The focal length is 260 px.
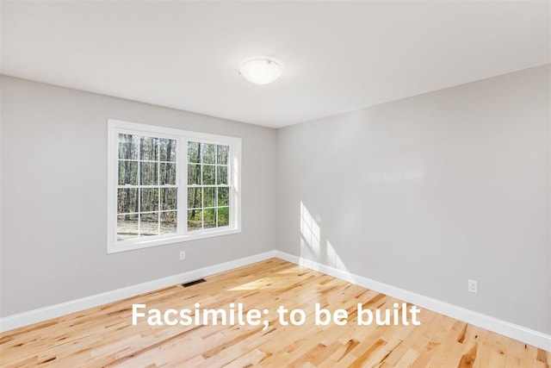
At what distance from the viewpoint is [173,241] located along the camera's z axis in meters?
3.65

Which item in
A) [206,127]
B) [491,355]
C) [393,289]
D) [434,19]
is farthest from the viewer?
[206,127]

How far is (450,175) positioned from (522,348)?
1642 millimetres

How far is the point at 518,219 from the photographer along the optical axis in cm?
242

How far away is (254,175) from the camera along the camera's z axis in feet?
15.2

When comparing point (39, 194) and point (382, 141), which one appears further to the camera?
point (382, 141)

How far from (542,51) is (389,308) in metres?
2.76

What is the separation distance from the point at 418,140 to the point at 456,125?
1.30 feet

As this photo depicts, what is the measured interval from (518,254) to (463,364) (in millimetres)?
1150

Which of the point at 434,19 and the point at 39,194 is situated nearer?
the point at 434,19

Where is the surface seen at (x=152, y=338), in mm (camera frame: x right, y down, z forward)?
(-1134, 1425, 2412)

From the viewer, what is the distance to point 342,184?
387 cm

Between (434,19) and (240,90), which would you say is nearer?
(434,19)

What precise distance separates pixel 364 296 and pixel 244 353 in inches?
70.0

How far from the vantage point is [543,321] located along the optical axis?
2.29 metres

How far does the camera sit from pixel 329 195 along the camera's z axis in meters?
4.04

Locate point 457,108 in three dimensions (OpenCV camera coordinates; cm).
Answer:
(194, -81, 278)

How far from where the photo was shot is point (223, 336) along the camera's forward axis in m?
2.44

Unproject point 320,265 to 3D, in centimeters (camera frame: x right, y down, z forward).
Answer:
(72, 129, 414)

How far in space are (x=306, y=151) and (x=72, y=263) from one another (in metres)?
3.45

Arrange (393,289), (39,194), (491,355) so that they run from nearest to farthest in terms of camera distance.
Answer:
1. (491,355)
2. (39,194)
3. (393,289)

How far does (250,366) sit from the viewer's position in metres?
2.05

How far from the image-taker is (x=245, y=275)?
3.98m
